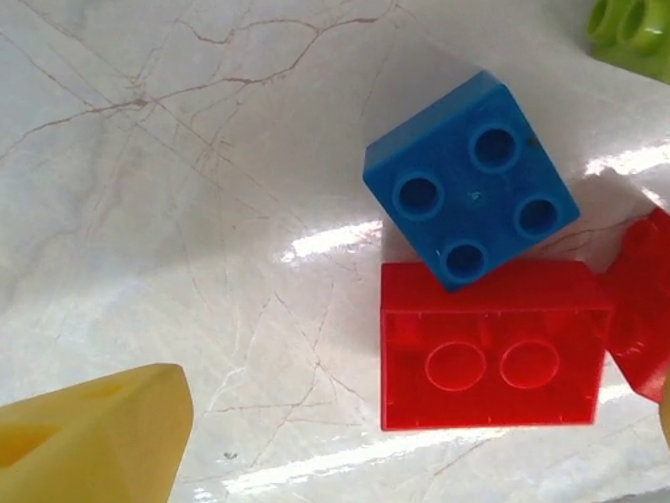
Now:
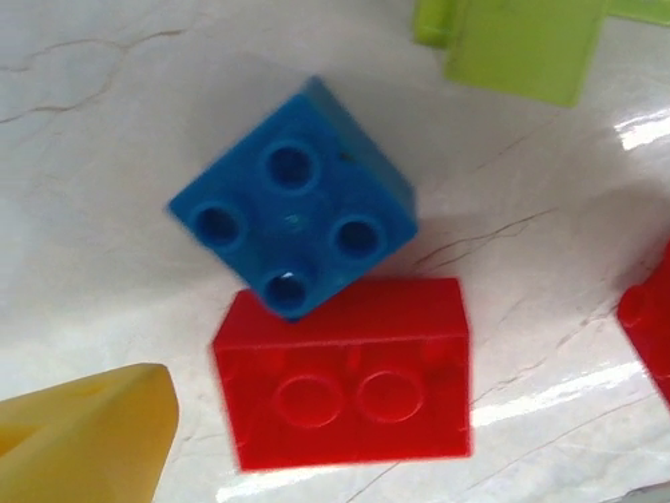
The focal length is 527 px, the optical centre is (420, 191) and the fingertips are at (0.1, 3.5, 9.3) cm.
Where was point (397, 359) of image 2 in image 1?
[539, 329]
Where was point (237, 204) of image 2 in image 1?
[439, 177]
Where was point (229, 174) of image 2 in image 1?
[440, 148]
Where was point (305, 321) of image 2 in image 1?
[463, 291]
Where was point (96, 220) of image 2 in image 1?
[258, 187]
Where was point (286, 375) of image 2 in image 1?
[440, 340]
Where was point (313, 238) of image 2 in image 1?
[493, 214]
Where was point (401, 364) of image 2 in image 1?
[543, 334]
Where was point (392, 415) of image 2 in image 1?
[526, 382]
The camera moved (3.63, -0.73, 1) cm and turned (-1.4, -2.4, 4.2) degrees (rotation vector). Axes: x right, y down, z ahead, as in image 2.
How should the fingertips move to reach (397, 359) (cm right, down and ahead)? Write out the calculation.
Match in image 1: (539, 329)
Lens distortion: small
With the camera's turn undone = (539, 329) rotated by (1.4, 2.4, -4.2) degrees = (571, 307)
Disparity in x = 571 - 397 = 174 px
Pixels from centre = 571 - 420 = 151 px
Depth = (focal length × move right - pixels from centre × move ahead) / disparity = (527 × 3.63 - 151 × 1) / 174 = (1913.01 - 151) / 174 = 1762.01 / 174 = 10.1 cm
Right of the camera = (x - centre x) × depth / focal length = (397 - 420) × 10.1 / 527 = -0.4 cm
Down from the camera = (y - centre y) × depth / focal length = (359 - 191) × 10.1 / 527 = 3.2 cm
Offset = (right, down, depth) - fingertips = (-0.4, 3.2, 10.1) - (0.1, 3.5, 9.3) = (-0.5, -0.3, 0.8) cm
Between the fingers? maybe
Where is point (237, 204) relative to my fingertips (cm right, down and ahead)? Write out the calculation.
Match in image 1: (439, 177)
Lens distortion: small
With the camera's turn undone = (439, 177) rotated by (1.4, 2.4, -4.2) degrees = (460, 162)
Disparity in x = 460 - 237 = 223 px
Pixels from centre = 460 - 420 = 40 px
Depth = (focal length × move right - pixels from centre × move ahead) / disparity = (527 × 3.63 - 40 × 1) / 223 = (1913.01 - 40) / 223 = 1873.01 / 223 = 8.4 cm
Right of the camera = (x - centre x) × depth / focal length = (237 - 420) × 8.4 / 527 = -2.9 cm
Down from the camera = (y - centre y) × depth / focal length = (204 - 191) × 8.4 / 527 = 0.2 cm
Offset = (right, down, depth) - fingertips = (-2.9, 0.2, 8.4) - (0.1, 3.5, 9.3) = (-3.0, -3.3, -0.9) cm
Between the fingers? no
